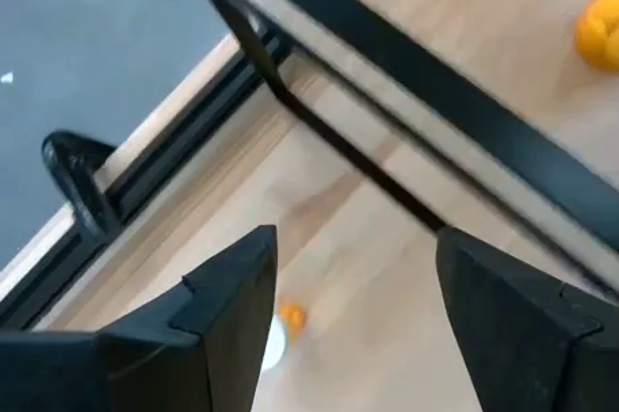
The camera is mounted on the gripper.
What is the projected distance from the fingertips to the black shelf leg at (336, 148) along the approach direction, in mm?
176mm.
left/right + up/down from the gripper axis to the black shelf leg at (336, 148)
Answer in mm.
4mm left / 28mm down.
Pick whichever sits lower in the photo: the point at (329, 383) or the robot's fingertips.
The point at (329, 383).
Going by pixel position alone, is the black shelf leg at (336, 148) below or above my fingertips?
Above.
